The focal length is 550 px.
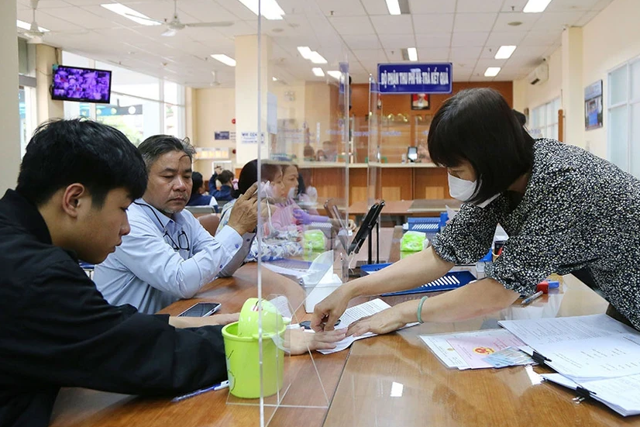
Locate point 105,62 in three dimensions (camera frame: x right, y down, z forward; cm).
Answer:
(-415, -293, 1061)

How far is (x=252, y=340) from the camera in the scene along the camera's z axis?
1.00 metres

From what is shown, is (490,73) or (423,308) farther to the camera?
(490,73)

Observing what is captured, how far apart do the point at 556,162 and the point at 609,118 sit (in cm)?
702

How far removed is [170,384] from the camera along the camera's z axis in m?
0.98

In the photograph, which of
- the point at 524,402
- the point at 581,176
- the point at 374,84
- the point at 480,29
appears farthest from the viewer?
the point at 480,29

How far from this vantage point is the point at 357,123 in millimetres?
6792

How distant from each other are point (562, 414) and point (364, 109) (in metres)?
12.5

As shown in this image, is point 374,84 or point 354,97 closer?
point 374,84

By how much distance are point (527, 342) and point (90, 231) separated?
0.97 m

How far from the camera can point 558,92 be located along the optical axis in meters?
9.67

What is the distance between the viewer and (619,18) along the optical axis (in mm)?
6685

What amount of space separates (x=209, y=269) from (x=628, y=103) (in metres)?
6.54

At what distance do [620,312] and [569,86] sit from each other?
7.94 metres

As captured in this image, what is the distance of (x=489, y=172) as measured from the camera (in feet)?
3.98

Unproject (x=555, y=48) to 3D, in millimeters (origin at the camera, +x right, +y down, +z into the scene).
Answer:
(4058, -2848, 9420)

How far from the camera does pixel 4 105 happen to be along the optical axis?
3.27m

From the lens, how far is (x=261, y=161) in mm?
998

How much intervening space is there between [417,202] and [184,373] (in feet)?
18.1

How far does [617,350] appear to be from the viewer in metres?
1.16

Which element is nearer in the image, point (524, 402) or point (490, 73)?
point (524, 402)

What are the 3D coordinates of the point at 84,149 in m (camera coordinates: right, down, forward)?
(-0.42, -0.11, 0.97)

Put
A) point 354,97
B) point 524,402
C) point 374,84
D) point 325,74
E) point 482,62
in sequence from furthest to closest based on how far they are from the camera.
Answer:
point 354,97 > point 482,62 > point 374,84 > point 325,74 > point 524,402
